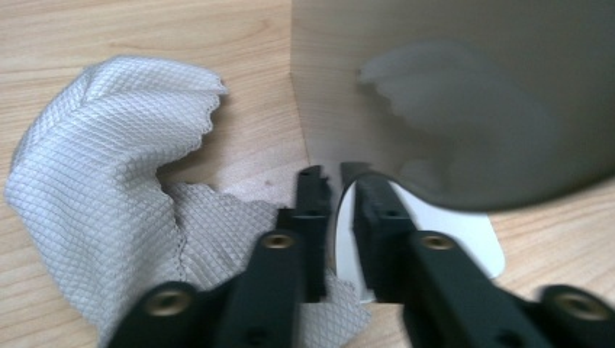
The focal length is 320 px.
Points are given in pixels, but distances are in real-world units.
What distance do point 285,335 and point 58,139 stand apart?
0.112 m

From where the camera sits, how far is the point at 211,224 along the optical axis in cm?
14.1

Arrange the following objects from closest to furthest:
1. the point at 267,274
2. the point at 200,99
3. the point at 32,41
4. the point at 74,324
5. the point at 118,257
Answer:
1. the point at 267,274
2. the point at 118,257
3. the point at 74,324
4. the point at 200,99
5. the point at 32,41

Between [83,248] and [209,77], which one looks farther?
[209,77]

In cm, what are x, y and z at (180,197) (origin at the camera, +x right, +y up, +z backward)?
(-6.1, -1.1, -15.1)

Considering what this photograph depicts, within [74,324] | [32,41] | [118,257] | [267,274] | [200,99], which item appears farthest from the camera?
[32,41]

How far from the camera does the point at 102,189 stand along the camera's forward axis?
10.2 cm

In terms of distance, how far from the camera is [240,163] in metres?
0.164

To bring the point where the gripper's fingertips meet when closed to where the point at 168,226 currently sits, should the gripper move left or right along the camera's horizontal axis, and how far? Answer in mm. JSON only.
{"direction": "left", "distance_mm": 59}

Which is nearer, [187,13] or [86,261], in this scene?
[86,261]

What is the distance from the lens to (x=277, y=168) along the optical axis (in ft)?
0.539

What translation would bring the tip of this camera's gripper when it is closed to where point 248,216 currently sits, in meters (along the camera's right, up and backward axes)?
(-0.037, -0.012, -0.033)

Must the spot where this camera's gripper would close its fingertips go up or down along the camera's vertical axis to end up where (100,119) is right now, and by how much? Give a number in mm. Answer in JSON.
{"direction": "up", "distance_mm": 29}

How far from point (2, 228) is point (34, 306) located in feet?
0.133

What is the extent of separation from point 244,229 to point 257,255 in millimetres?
72

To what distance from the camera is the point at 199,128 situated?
0.148 metres

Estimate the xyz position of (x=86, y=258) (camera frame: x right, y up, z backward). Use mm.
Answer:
(-69, -26, -97)

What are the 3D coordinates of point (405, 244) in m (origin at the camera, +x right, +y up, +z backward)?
(0.023, -0.017, -0.074)

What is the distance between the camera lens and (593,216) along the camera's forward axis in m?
0.168

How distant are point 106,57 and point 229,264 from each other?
0.151 m

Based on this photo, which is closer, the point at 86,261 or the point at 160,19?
the point at 86,261

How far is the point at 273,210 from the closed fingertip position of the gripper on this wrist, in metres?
0.046

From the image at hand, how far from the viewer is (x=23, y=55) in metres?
0.181

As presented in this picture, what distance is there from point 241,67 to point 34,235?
13.1 cm

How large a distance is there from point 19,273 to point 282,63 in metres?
0.167

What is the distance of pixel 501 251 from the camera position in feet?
0.496

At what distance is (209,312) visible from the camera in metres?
0.061
